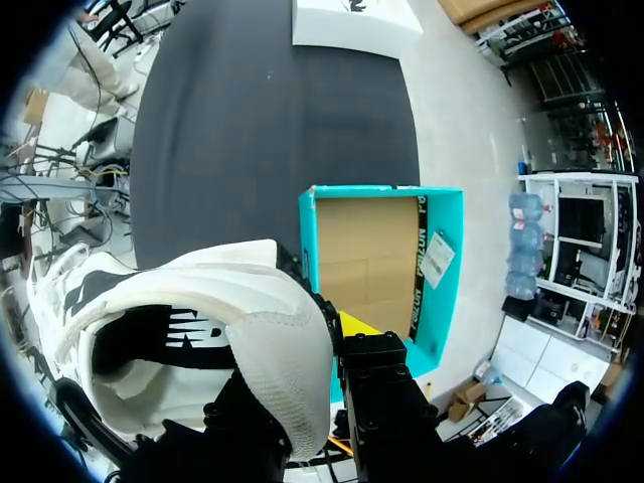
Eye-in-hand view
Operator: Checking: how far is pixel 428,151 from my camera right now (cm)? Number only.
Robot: 134.8
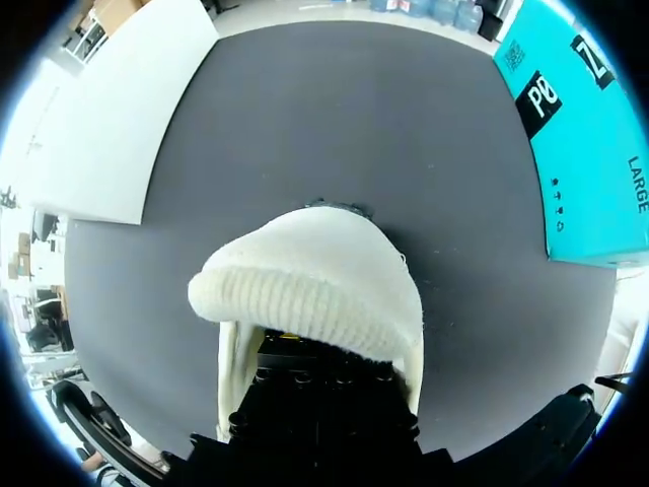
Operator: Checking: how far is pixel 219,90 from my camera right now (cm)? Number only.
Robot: 17.1
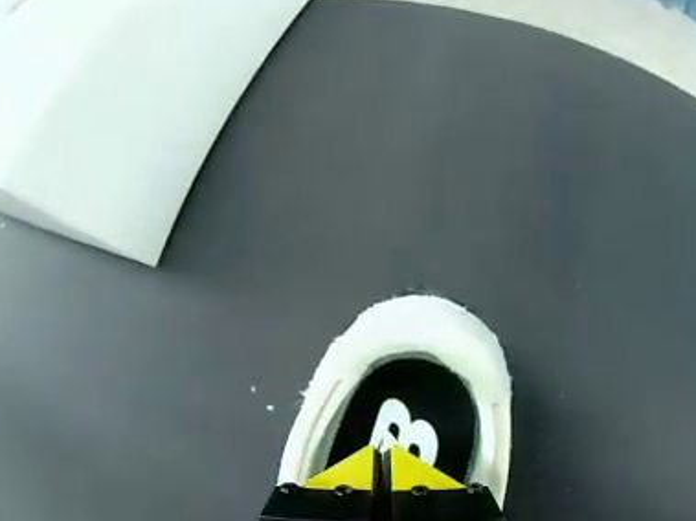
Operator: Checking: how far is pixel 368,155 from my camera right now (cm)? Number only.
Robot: 25.1
